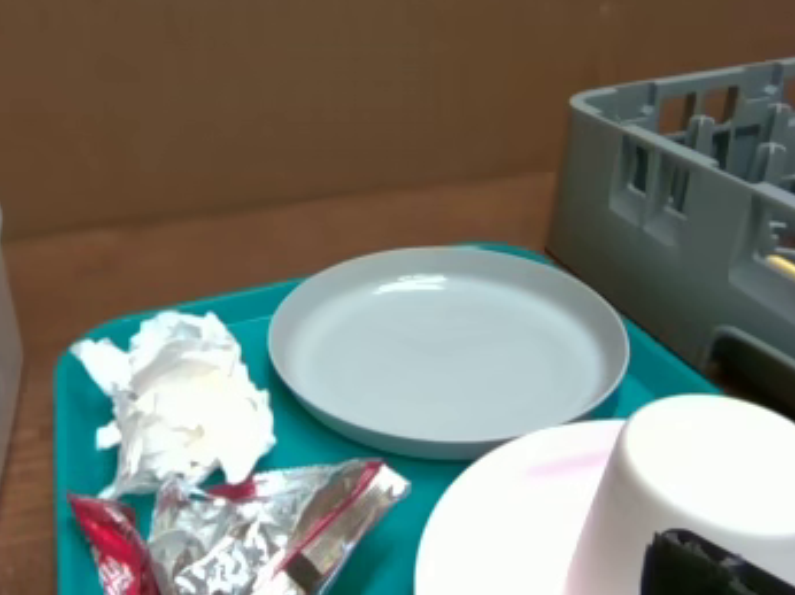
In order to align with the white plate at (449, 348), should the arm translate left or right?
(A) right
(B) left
(A) right

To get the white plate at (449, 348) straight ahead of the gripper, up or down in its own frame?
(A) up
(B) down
(B) down

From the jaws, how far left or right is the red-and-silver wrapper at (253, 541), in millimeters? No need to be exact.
13 mm left

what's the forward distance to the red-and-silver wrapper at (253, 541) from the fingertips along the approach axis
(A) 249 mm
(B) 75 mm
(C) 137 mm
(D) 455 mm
(C) 137 mm

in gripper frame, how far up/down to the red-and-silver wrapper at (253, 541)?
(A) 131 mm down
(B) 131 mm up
(A) 131 mm down

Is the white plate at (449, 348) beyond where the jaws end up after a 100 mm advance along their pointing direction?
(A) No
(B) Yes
(B) Yes

